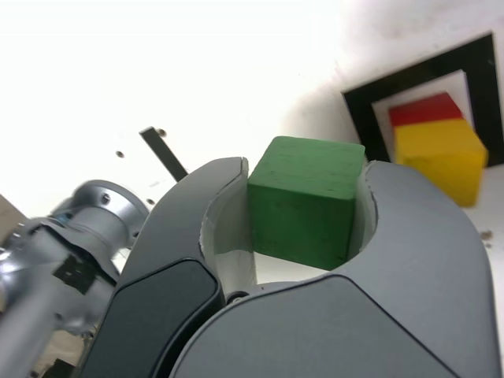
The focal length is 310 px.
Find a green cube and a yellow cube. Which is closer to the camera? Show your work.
Green cube: pixel (303, 180), depth ~ 11.0 cm
Yellow cube: pixel (445, 150), depth ~ 17.0 cm
Depths: 11.0 < 17.0
Closer: green cube
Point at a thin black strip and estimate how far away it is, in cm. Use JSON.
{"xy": [150, 134], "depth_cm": 30.4}
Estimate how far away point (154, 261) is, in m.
0.08
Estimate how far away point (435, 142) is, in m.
0.18
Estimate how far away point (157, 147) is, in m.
0.31
